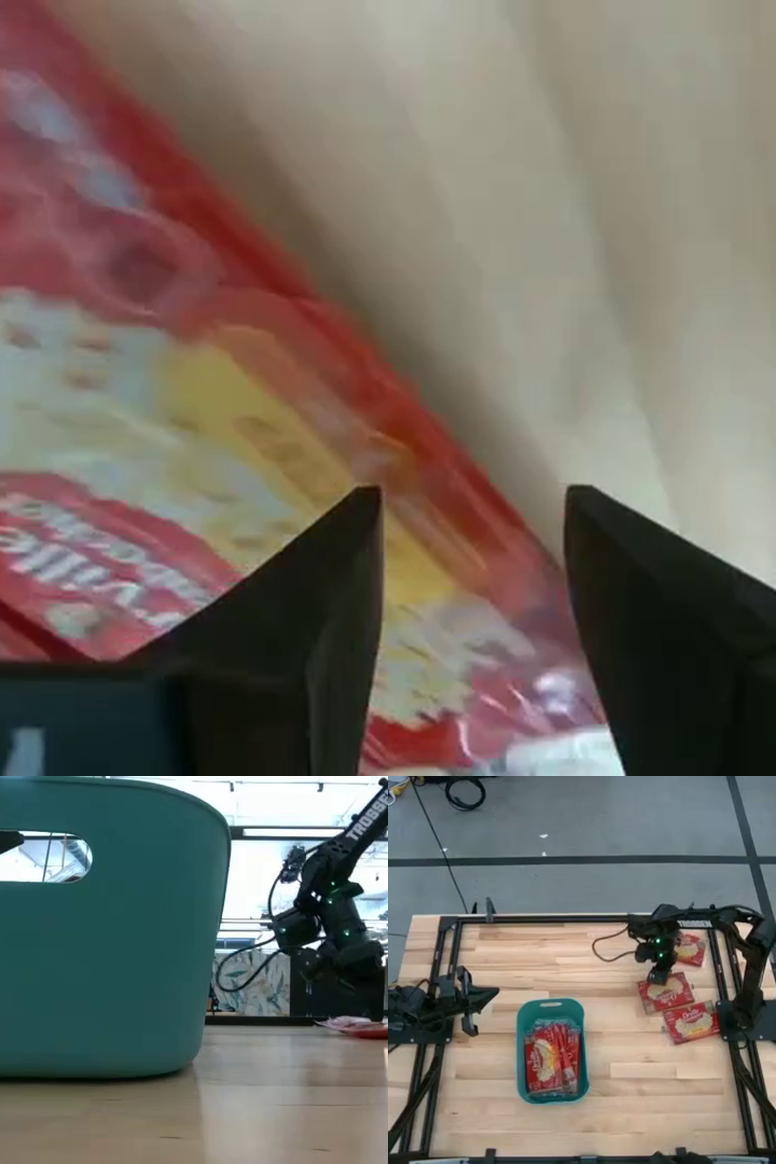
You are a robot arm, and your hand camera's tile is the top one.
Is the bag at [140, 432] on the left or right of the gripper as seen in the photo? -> Left.
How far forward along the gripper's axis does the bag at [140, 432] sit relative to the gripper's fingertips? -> 2.0 centimetres or so.
